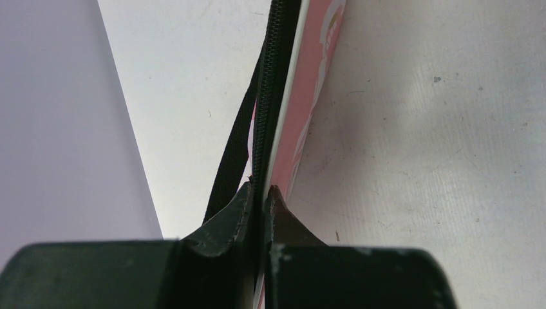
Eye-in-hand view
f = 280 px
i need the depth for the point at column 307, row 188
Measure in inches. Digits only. 12.7
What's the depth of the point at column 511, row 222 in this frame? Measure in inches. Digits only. 8.7
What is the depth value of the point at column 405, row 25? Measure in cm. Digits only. 23.5
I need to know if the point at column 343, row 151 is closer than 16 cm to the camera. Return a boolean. false
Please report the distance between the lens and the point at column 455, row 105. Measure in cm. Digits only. 22.6
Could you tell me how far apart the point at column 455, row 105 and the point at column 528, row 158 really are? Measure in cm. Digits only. 6.3
